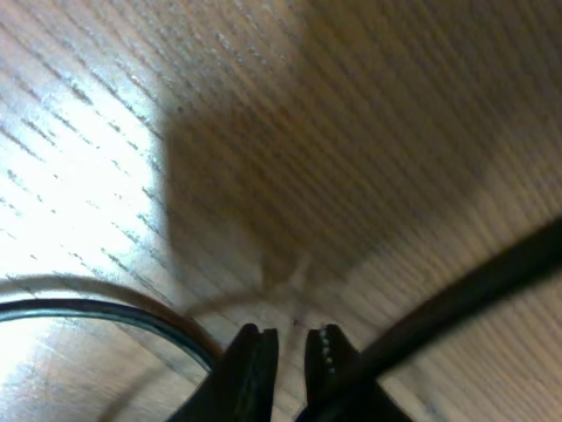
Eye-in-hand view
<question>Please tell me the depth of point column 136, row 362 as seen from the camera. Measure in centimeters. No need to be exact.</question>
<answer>11 cm</answer>
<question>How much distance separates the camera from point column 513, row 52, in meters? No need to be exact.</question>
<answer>0.09 m</answer>
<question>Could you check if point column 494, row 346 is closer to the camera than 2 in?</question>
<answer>no</answer>
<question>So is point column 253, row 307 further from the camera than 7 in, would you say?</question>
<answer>no</answer>
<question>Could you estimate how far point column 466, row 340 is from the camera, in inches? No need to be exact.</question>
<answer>5 in</answer>
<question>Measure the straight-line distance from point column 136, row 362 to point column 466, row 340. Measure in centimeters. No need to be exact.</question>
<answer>11 cm</answer>
